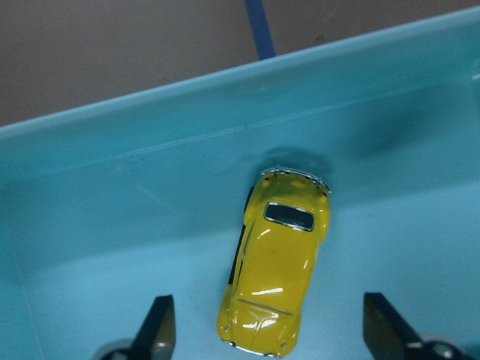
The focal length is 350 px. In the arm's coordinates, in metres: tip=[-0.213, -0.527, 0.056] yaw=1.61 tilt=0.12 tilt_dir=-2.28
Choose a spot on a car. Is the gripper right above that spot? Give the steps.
Car: pixel (287, 205)
Spot straight below the gripper: (268, 288)
Offset right in the picture ≈ 0.011 m
Offset up in the picture ≈ 0.044 m
Picture right, in the arm's axes = (cos(yaw), sin(yaw)) = (cos(1.61), sin(1.61)) = (-0.039, 0.999)
Picture up, in the arm's axes = (-sin(yaw), cos(yaw)) = (-0.999, -0.039)
Move = offset right × picture right + offset up × picture up = 0.011 × (-0.039, 0.999) + 0.044 × (-0.999, -0.039) = (-0.044, 0.009) m
Target = tip + move = (-0.213, -0.527) + (-0.044, 0.009) = (-0.257, -0.518) m
Length of the move = √((-0.044)² + 0.009²) = 0.045 m
Lined up (within 0.02 m)? 0.045 ≥ 0.02, so no
